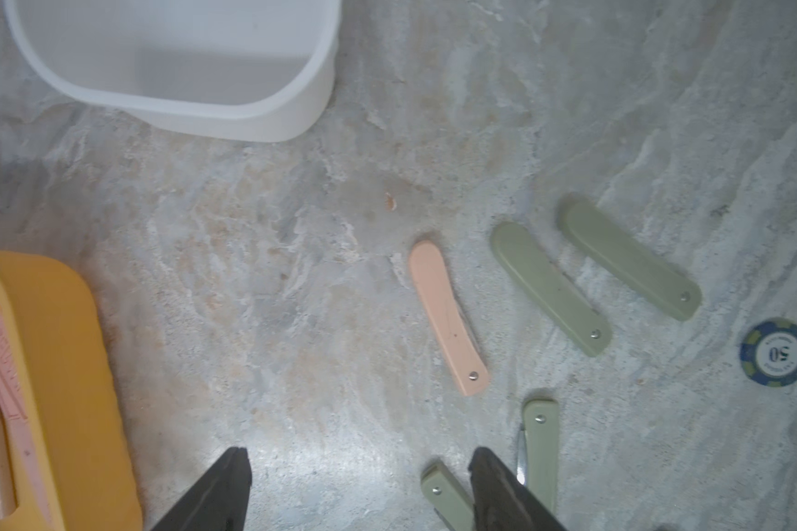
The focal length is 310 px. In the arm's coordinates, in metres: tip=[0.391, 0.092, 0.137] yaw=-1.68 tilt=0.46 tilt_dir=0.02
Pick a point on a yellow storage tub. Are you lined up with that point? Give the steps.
Yellow storage tub: at (43, 295)
Where the gripper would land: (371, 356)
Error right in the image ≈ -0.196 m
Error up in the image ≈ 0.040 m
Image right, in the arm's axes = (cos(yaw), sin(yaw)) = (cos(-1.68), sin(-1.68)) = (-0.109, -0.994)
Image up, in the arm's axes = (-sin(yaw), cos(yaw)) = (0.994, -0.109)
Move = error right × image right + error up × image up = -0.196 × (-0.109, -0.994) + 0.040 × (0.994, -0.109) = (0.061, 0.190) m
New position = tip + move = (0.391, 0.092) + (0.061, 0.190) = (0.452, 0.282) m
Distance to move = √(0.061² + 0.190²) = 0.200 m
Lined up (within 0.02 m)? 0.200 ≥ 0.02, so no
